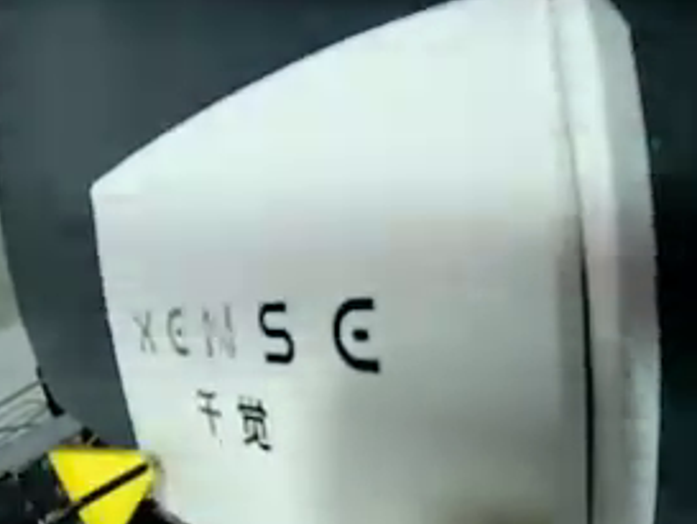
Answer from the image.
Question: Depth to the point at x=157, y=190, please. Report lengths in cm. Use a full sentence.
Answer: The z-distance from the camera to the point at x=157, y=190 is 16.4 cm.

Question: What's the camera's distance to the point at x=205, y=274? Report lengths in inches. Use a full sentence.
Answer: From the lens, the point at x=205, y=274 is about 5.7 in away.

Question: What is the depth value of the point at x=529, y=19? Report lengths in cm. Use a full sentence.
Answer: Relative to the camera, the point at x=529, y=19 sits at a depth of 8.5 cm.

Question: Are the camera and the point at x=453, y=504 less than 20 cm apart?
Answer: yep

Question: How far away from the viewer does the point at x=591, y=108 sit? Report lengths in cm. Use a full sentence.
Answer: In camera coordinates, the point at x=591, y=108 has a depth of 8.2 cm.

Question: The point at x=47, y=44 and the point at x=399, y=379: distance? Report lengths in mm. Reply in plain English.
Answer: Straight-line distance, the point at x=47, y=44 to the point at x=399, y=379: 424 mm.

